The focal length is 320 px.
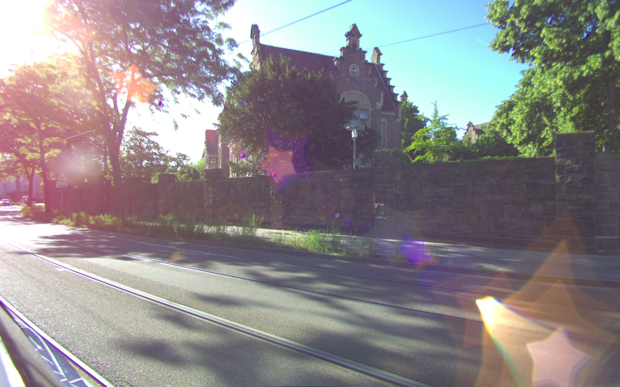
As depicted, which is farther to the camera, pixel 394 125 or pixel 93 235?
pixel 394 125

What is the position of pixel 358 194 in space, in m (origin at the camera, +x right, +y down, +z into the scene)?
(1.84, 0.07, 11.14)

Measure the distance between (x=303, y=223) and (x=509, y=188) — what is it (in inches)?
274

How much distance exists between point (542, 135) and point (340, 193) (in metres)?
9.70

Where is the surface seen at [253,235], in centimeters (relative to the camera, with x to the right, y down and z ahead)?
(-162, 131, 999)

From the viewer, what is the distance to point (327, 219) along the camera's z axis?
11854 mm

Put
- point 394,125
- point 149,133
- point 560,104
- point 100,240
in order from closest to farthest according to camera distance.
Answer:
point 100,240 → point 560,104 → point 394,125 → point 149,133

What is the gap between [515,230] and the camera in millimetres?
8265

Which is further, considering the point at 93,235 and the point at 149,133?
the point at 149,133

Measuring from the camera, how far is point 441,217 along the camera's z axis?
30.7 ft

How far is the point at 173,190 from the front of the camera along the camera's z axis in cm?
1862

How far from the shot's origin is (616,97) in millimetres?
14283

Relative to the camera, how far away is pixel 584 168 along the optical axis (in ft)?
24.1

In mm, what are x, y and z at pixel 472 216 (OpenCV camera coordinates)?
(4629, 645, 8903)

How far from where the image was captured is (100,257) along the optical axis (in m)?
8.61

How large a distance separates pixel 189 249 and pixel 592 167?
35.1 ft

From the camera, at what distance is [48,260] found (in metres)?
8.04

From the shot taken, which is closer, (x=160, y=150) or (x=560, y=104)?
(x=560, y=104)

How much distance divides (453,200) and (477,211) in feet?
2.26

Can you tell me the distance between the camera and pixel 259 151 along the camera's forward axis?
67.9 ft

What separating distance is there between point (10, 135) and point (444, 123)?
51521mm

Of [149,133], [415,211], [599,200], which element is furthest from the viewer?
[149,133]

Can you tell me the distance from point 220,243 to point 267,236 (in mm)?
1693
